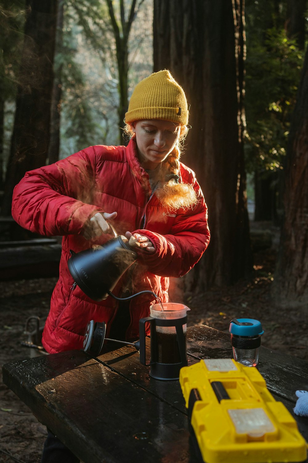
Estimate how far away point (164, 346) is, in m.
1.828
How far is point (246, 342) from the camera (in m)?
1.877
